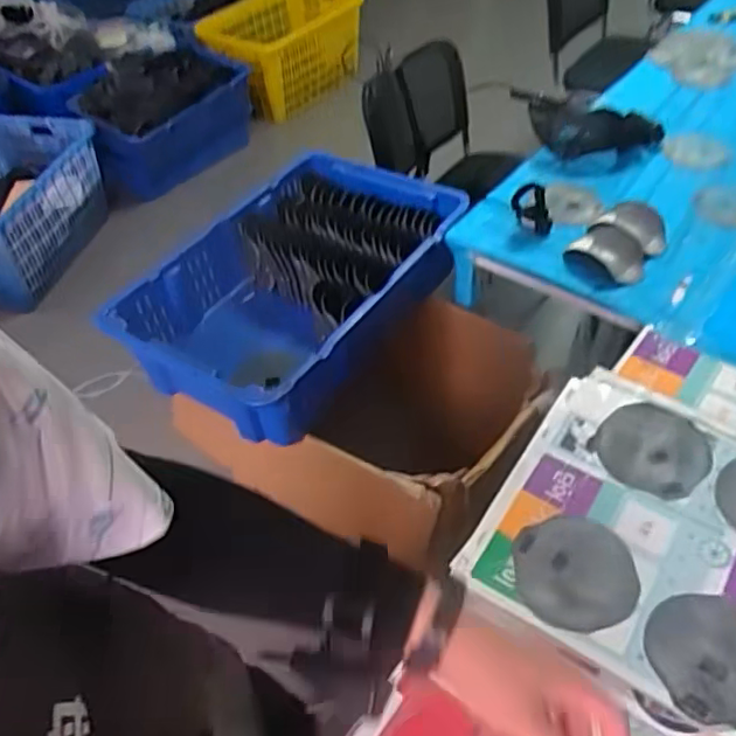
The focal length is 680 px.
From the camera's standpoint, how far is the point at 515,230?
1.367m

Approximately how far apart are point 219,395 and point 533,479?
542mm

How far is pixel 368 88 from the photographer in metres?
1.835

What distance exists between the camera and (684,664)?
2.482 ft

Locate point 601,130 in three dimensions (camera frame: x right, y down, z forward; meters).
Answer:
(0.536, -0.547, 1.558)

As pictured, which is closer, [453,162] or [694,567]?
[694,567]

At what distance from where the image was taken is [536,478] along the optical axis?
0.923m

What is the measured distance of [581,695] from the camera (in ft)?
1.484

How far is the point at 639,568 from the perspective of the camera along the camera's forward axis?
0.843 meters

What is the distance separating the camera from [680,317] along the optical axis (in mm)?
1157

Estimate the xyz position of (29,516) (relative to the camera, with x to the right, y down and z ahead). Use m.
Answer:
(-0.165, 0.073, 0.330)

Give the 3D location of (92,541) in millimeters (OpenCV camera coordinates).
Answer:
(-151, 95, 373)

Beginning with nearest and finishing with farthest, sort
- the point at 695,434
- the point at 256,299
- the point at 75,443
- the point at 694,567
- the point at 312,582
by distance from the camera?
the point at 75,443 < the point at 312,582 < the point at 694,567 < the point at 695,434 < the point at 256,299

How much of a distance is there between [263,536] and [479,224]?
1.030 metres

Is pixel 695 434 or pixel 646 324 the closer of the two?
pixel 695 434

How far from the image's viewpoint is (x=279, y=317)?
4.902 ft

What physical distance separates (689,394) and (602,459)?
20.9cm

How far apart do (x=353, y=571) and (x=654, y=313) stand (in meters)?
0.887

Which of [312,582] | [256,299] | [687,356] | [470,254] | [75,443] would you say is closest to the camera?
[75,443]

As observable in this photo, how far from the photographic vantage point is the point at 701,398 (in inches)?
40.68

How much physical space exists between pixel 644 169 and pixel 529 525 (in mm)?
933

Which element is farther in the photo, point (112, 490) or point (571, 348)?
point (571, 348)

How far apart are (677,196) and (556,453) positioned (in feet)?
2.444
